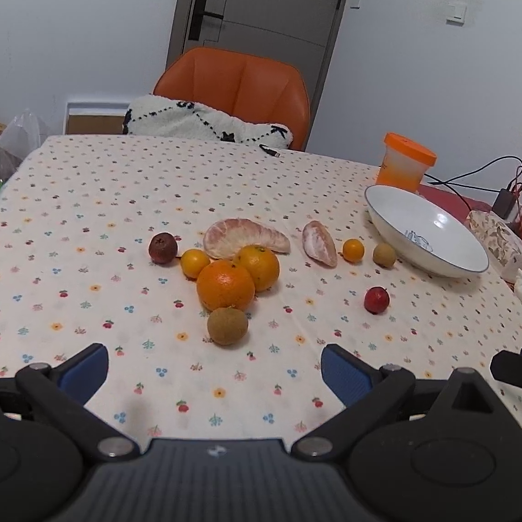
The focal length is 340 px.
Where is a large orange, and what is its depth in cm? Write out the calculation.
Position in the image: (225, 284)
Edge pixels: (196, 286), (253, 283)
Apparent size = sqrt((253 - 196)^2 + (286 - 283)^2) = 57 px
Real size ≈ 4.1 cm
Distance from the camera = focal length * real size / apparent size = 340 * 4.1 / 57 = 24.5 cm
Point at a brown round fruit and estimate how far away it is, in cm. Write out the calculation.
Position in the image: (162, 248)
Edge pixels: (156, 235), (169, 262)
Apparent size = sqrt((169 - 156)^2 + (262 - 235)^2) = 30 px
Real size ≈ 2.5 cm
Distance from the camera = focal length * real size / apparent size = 340 * 2.5 / 30 = 28.3 cm
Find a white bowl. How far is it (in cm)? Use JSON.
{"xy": [428, 236], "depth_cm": 42.8}
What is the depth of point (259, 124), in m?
0.905
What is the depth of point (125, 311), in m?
0.236
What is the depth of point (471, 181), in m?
0.867
